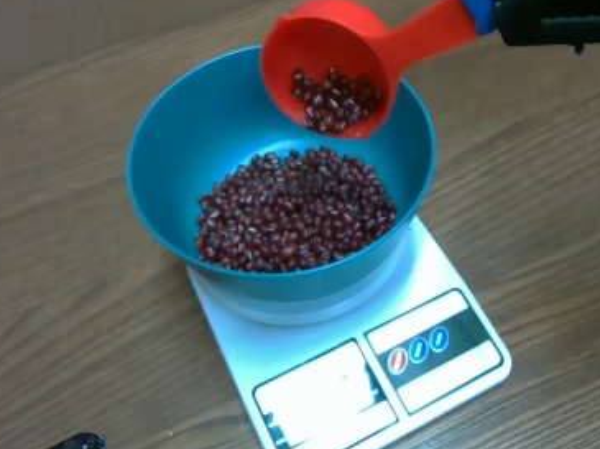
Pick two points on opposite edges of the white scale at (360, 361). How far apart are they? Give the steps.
True span ≈ 15.3 cm
Opposite edges: (236, 385), (465, 281)
Span in pixels = √((465 - 236)² + (385 - 281)²) = 252 px
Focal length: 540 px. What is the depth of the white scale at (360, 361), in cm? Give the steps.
Distance = focal length × true span / span in pixels = 540 × 15.3 / 252 = 32.8 cm
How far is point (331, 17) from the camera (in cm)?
22.5
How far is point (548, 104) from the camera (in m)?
0.45
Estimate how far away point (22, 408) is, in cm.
32.4
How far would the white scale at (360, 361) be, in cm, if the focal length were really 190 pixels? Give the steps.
Distance = focal length × true span / span in pixels = 190 × 15.3 / 252 = 11.5 cm
